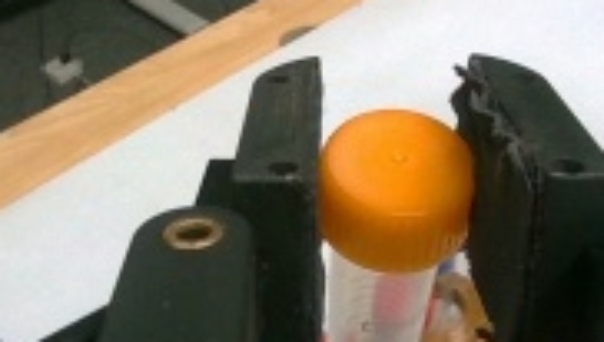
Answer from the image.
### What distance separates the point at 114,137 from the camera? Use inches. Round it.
20

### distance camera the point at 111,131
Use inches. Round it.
21

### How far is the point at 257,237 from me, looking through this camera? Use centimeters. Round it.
8

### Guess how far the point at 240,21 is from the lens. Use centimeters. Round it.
64

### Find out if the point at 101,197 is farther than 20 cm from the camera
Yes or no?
yes

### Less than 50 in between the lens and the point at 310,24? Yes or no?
yes

